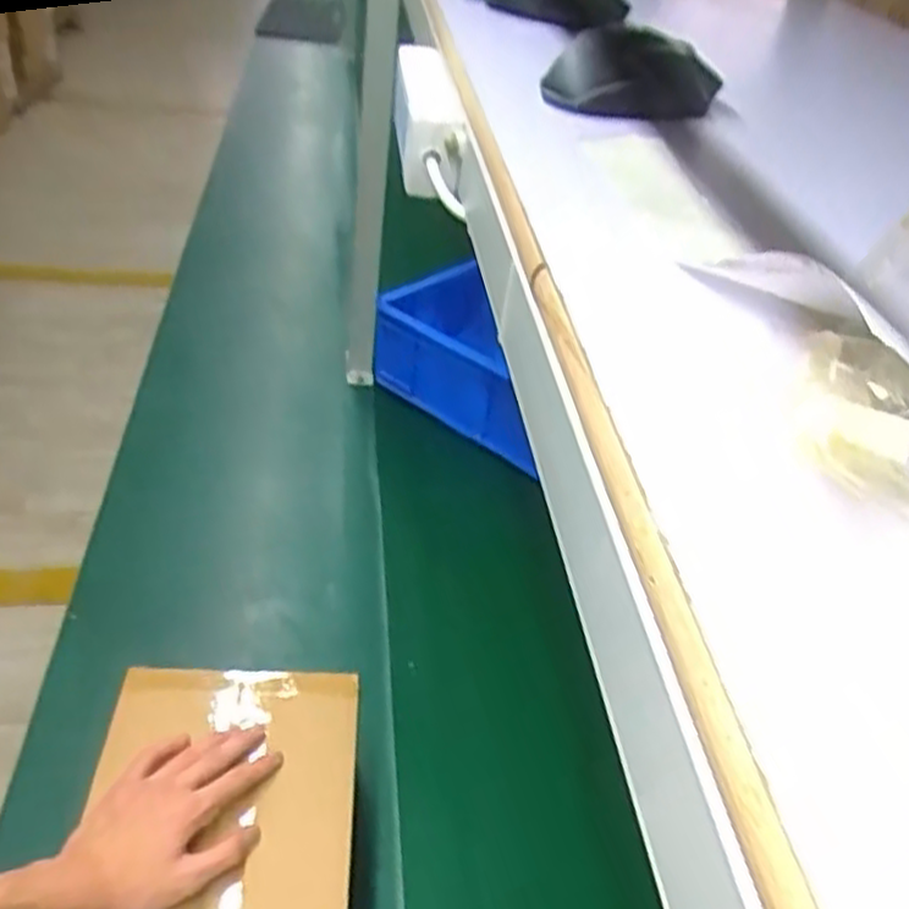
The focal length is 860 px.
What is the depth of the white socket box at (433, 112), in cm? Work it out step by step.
Endpoints: (428, 46), (428, 199)
Physical size ≈ 9.7 cm
Apparent size = 199 - 46 = 153 px
Distance = focal length · physical size / apparent size = 860 · 9.7 / 153 = 54.5 cm
